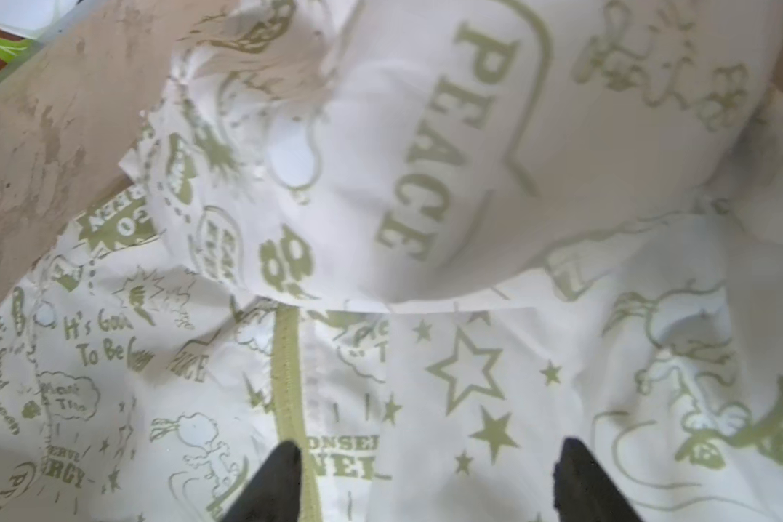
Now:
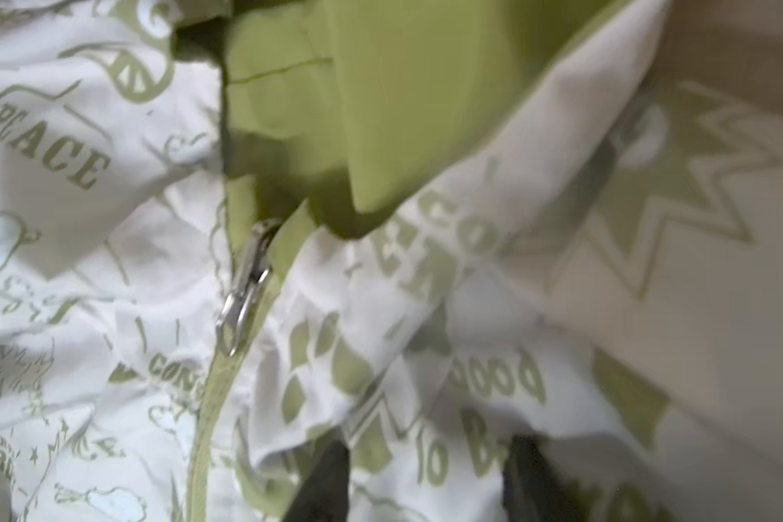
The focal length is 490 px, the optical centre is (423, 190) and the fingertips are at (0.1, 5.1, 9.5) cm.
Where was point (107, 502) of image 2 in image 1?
[190, 425]
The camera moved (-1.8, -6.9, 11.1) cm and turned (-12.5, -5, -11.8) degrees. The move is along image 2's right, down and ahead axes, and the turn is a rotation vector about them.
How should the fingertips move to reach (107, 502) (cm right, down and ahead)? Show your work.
In image 1: (190, 425)
Lens distortion: small
With the camera's turn undone = (190, 425) rotated by (12.5, 5, 11.8) degrees = (225, 257)
Parallax in y = 257 − 502 = -245 px
Pixels from centre = 257 − 190 = 67 px
Depth = (focal length × move down − pixels from centre × move ahead) ÷ parallax = (490 × (-6.9) − 67 × 11.1) ÷ (-245) = (-3381 − 743.7) ÷ (-245) = -4124.7 ÷ (-245) = 16.8 cm
Right of the camera ≈ -10.9 cm
Down from the camera ≈ 10.0 cm
From the fingertips = (right, down, depth) − fingertips = (-10.9, 10.0, 16.8) − (0.1, 5.1, 9.5) = (-11.0, 4.9, 7.3) cm
Between the fingers? no
